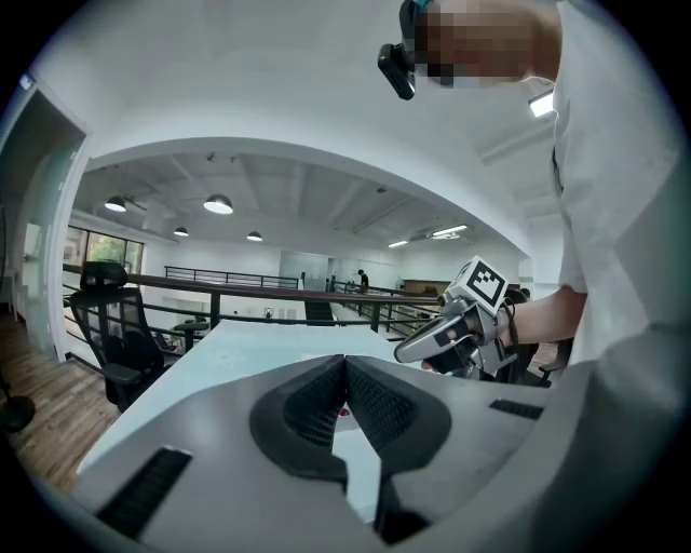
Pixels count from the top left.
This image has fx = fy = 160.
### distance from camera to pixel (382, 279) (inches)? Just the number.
247.2

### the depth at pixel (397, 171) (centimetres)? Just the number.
140.6

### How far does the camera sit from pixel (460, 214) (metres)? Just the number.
1.918

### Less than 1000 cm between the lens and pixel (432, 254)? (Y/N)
Y

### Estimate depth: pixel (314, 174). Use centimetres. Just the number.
357.6

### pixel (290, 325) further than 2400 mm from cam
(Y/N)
N

